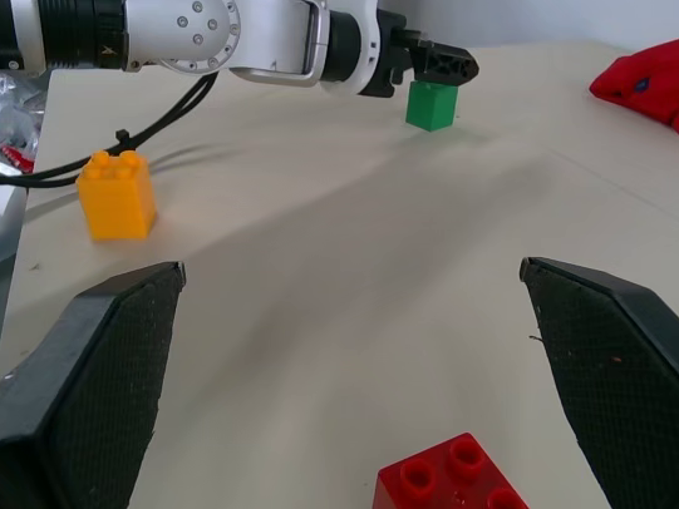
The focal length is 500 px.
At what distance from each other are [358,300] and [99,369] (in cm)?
18.4

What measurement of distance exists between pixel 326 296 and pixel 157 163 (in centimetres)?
18.7

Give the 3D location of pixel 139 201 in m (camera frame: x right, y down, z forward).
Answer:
(-0.110, -0.030, 0.270)

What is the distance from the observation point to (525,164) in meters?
0.39

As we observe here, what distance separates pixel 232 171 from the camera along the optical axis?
0.35 m

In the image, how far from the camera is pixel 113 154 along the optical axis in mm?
355

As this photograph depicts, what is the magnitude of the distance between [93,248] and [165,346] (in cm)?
21.0

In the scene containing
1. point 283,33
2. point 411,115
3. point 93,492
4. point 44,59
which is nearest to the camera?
point 93,492

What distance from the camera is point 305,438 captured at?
0.599 ft

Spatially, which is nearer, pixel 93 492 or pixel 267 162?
pixel 93 492

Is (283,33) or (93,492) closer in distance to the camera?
(93,492)

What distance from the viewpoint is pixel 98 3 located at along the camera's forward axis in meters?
0.24

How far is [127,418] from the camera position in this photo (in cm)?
7.4

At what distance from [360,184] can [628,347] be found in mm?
282

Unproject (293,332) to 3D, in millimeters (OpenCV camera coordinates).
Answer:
(-21, 35, 225)

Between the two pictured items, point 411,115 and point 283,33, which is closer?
point 283,33

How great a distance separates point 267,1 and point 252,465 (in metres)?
0.25

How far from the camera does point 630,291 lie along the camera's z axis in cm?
7.7

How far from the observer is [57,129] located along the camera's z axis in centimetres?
39.4

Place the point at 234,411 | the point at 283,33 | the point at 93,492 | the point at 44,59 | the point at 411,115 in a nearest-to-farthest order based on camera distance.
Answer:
the point at 93,492, the point at 234,411, the point at 44,59, the point at 283,33, the point at 411,115

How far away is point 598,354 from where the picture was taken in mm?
78

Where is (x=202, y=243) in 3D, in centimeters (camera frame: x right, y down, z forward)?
(-7.8, -0.6, 28.0)

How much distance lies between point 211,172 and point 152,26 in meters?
0.11
